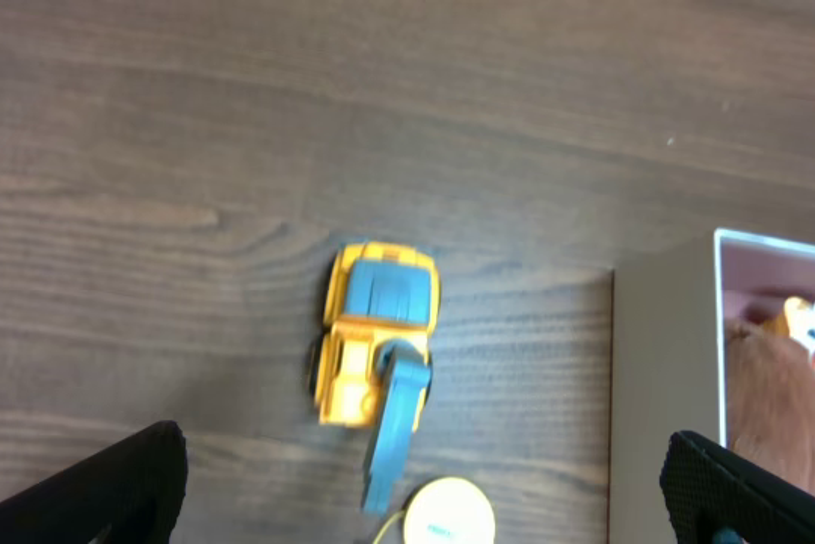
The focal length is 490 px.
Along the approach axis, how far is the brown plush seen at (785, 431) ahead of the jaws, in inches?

4.0 inches more.

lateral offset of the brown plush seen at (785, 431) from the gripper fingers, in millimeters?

Looks like 169 millimeters to the right.

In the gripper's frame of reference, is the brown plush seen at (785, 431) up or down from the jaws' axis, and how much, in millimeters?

Move 95 millimeters down.

